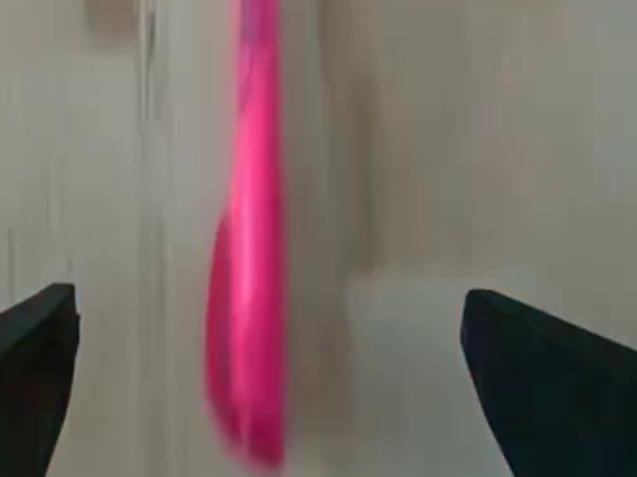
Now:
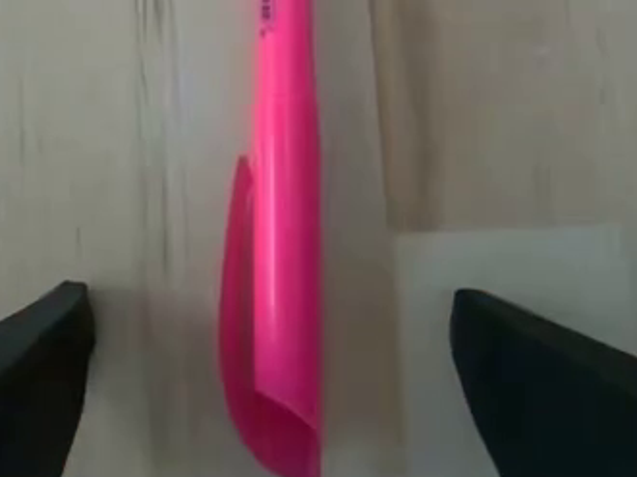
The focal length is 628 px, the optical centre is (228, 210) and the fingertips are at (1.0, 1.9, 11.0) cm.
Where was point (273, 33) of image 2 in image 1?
[247, 116]
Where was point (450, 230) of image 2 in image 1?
[393, 270]
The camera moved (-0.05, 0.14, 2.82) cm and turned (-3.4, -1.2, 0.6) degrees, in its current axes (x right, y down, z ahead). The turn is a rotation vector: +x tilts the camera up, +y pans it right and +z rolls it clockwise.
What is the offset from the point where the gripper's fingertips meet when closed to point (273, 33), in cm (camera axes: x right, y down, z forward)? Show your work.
Same point in image 1: (247, 116)
Lens distortion: small
Corrected for the turn = (247, 116) rotated by (3.4, 1.2, -0.6) degrees = (259, 77)
Shift in y = 77 - 33 = 44 px
Pixels from centre = 77 - 210 = -133 px
Depth = (focal length × move down - pixels from centre × move ahead) / shift = (628 × 0.14 - (-133) × 2.82) / 44 = (87.92 - (-375.06)) / 44 = 462.98 / 44 = 10.5 cm
Right of the camera = (x - centre x) × depth / focal length = (273 - 228) × 10.5 / 628 = 0.8 cm
Down from the camera = (y - centre y) × depth / focal length = (33 - 210) × 10.5 / 628 = -3.0 cm
From the fingertips = (right, down, depth) - fingertips = (0.8, -3.0, 10.5) - (1.0, 1.9, 11.0) = (-0.2, -4.9, -0.5) cm
If I closed now, would that point be between the fingertips? no
